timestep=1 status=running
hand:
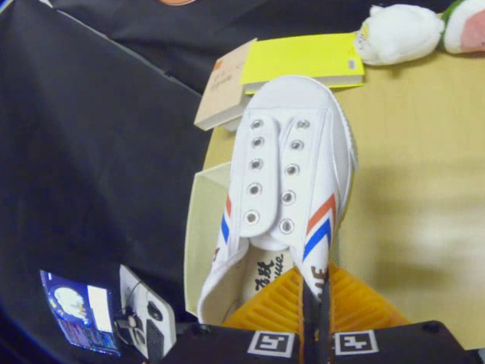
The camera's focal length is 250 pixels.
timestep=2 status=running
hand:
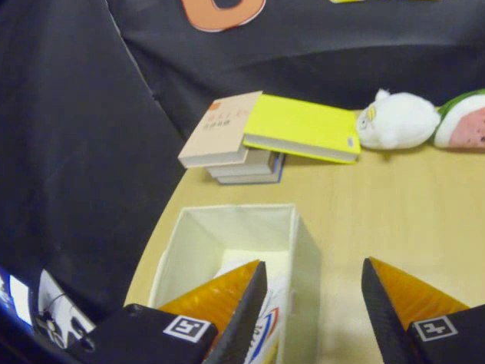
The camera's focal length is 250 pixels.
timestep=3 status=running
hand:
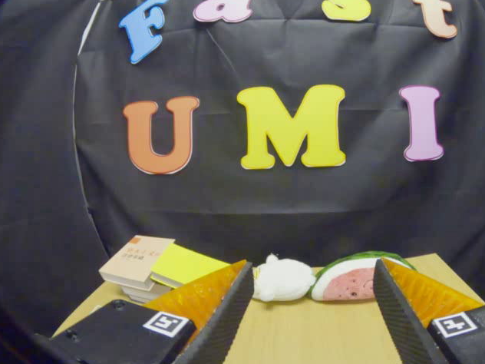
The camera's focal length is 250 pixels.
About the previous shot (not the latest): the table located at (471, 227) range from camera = 0.286 m.
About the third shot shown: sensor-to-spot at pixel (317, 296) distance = 0.555 m.
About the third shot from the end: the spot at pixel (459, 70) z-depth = 0.282 m.
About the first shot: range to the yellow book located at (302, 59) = 0.458 m.
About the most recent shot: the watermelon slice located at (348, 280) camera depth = 0.514 m.
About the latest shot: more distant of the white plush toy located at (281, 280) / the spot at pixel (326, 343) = The white plush toy located at (281, 280).
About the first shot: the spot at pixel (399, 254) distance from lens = 0.290 m.
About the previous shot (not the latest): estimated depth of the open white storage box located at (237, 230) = 0.389 m.
